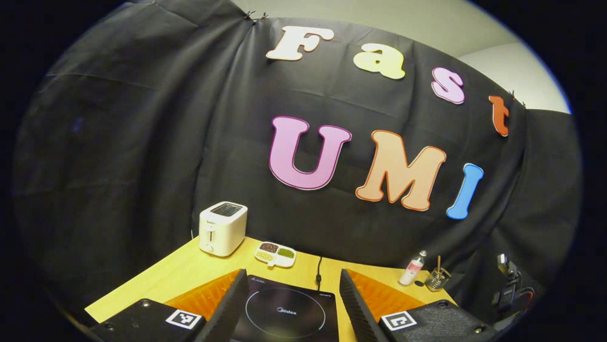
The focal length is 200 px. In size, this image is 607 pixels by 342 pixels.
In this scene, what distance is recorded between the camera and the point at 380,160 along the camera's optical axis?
0.706 metres

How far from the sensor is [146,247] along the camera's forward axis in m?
0.531

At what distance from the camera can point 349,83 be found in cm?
75.3

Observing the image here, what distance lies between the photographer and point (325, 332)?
0.911 ft

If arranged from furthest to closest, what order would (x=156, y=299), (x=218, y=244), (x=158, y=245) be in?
(x=158, y=245), (x=218, y=244), (x=156, y=299)

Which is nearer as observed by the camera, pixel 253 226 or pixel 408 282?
pixel 408 282

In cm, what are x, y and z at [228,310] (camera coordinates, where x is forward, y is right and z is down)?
(7.9, -4.4, 9.2)

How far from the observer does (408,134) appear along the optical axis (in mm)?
702

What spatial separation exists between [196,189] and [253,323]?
66.0 cm

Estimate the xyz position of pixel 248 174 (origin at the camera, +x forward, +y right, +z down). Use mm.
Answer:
(783, -230, 12)

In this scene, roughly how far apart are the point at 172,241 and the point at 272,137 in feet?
2.247

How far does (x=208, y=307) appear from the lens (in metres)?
0.073

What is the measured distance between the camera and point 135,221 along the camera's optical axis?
19.54 inches

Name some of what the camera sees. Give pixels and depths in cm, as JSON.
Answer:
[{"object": "induction cooktop", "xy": [286, 332], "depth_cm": 26.2}]

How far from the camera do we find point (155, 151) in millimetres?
563

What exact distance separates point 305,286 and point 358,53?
3.669 ft

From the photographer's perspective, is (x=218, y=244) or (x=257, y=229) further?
(x=257, y=229)

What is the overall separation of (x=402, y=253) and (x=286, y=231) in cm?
54.8
